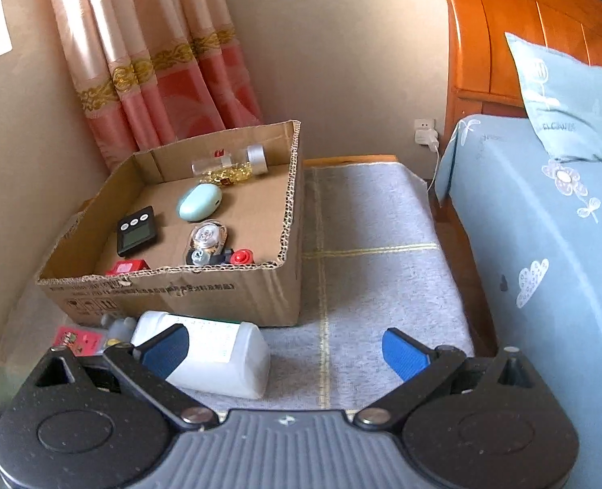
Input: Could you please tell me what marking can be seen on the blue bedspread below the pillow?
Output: It has pale flower and heart designs.
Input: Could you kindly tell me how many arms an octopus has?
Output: An octopus has eight arms.
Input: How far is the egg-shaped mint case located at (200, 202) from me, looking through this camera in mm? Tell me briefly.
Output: I'd say 322 mm.
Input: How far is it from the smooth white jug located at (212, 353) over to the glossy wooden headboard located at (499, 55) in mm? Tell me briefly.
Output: It's about 1026 mm.
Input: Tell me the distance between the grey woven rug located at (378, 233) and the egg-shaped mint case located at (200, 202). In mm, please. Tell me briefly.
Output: Just about 197 mm.
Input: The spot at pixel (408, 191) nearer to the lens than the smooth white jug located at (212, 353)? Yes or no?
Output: No
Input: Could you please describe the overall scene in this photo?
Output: A black gripper with blue pads reaches towards a cloth-covered surface in what looks like a bedroom. An open cardboard box holding several small items sits on the cloth, with a white plastic container lying in front of it. A bed is on the right and a curtain hangs at the back left.
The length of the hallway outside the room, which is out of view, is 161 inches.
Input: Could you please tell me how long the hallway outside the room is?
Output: The hallway is 161 inches long.
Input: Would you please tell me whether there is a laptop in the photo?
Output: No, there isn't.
